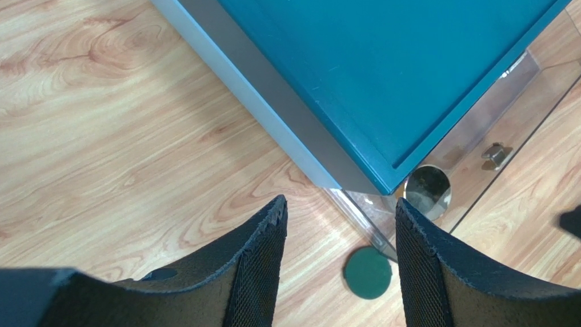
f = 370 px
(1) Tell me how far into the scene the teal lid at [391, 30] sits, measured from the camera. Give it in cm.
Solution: 23.1 centimetres
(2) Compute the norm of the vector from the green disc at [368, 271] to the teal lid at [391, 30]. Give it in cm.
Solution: 25.1 centimetres
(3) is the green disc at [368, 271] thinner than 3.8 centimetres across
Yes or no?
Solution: no
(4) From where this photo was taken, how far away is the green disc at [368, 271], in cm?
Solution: 38.6 centimetres
